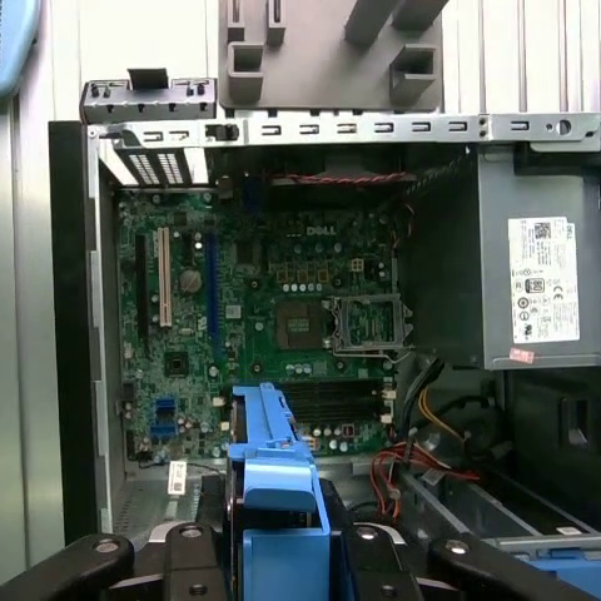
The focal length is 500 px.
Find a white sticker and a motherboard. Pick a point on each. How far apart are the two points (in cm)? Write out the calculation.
White sticker: at (541, 243), depth ≈ 30.7 cm
Motherboard: at (237, 294), depth ≈ 44.7 cm
Gap across the image ≈ 19.3 cm
Depth gap = 44.7 - 30.7 = 14.0 cm
Distance = √(gap across the image² + depth gap²) = √(19.3² + 14.0²) = 23.8 cm
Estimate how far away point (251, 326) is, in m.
0.45
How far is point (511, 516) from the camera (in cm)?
34.9
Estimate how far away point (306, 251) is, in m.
0.45
